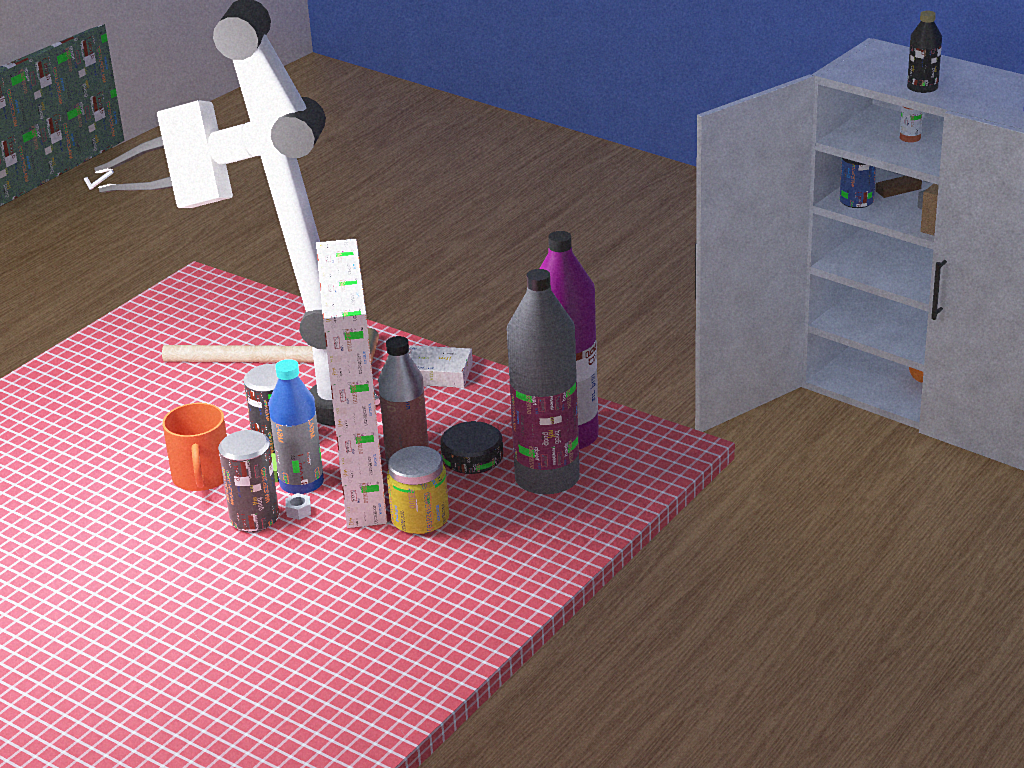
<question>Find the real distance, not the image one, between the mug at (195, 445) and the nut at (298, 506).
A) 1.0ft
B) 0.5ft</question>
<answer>B</answer>
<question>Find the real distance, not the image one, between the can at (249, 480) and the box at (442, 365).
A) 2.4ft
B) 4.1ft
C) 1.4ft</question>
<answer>C</answer>
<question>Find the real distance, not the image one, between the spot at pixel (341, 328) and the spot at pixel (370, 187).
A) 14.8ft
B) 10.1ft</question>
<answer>B</answer>
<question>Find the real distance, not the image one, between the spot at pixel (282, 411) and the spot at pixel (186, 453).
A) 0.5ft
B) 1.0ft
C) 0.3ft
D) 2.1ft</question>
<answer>A</answer>
